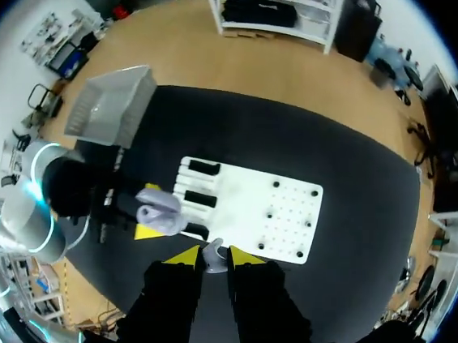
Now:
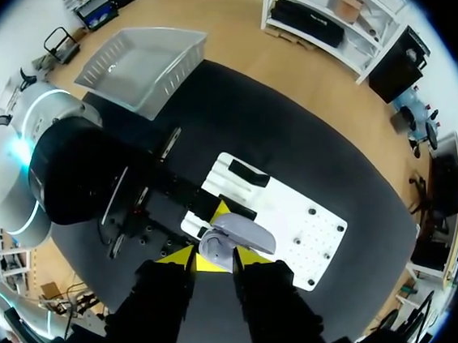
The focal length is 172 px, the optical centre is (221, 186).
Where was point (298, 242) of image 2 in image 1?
[270, 216]
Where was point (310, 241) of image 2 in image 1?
[285, 213]
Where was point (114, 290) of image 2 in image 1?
[130, 298]
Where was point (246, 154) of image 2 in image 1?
[205, 152]
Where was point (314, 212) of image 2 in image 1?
[277, 184]
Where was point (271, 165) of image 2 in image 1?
[229, 154]
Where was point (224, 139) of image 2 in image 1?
[185, 145]
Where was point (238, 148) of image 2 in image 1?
[198, 149]
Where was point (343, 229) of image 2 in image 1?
[317, 193]
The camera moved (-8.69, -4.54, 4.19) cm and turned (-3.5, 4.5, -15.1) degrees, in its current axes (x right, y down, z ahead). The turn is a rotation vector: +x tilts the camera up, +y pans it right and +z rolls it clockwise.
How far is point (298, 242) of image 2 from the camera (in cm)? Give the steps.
Match in image 1: (270, 216)
Lens distortion: too large to triangulate
Depth by eye: about 27.7 cm
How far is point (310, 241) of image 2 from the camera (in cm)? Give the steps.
Match in image 1: (285, 213)
Lens distortion: too large to triangulate
Depth by eye: about 28.1 cm
